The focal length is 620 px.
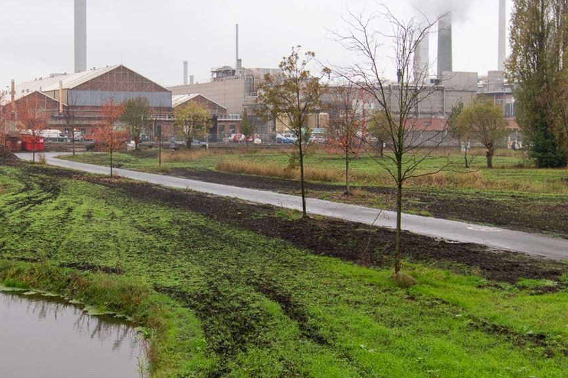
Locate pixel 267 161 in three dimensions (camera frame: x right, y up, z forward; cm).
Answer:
(-121, 187, 4272)

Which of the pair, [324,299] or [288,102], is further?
[288,102]

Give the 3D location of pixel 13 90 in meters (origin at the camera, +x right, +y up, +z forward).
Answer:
(-30.62, 11.06, 66.41)

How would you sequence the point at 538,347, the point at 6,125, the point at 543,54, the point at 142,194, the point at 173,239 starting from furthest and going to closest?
1. the point at 6,125
2. the point at 543,54
3. the point at 142,194
4. the point at 173,239
5. the point at 538,347

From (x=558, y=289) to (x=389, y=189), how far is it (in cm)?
1794

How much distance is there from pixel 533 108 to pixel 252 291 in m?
37.3

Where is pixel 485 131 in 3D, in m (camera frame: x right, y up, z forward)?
(12.80, 3.84, 42.71)

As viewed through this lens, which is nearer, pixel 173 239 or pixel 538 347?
pixel 538 347

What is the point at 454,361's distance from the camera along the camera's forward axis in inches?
296

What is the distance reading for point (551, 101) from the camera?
3930 centimetres

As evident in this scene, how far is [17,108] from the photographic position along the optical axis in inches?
2891

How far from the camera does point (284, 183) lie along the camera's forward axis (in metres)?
31.7

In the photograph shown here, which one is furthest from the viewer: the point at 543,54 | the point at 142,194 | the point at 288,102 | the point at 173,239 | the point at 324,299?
the point at 543,54

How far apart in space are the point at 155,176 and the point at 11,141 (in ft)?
94.9

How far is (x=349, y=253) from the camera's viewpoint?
45.9 feet

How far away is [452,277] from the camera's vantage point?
11825 mm

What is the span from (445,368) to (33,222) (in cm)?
1408

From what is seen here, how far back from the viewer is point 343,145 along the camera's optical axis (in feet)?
88.2

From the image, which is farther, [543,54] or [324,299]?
[543,54]

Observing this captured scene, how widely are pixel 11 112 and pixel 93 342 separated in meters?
65.1

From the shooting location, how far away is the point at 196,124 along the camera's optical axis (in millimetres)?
67450

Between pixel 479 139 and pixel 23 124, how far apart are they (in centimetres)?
4454

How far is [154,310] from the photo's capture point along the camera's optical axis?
1003 centimetres
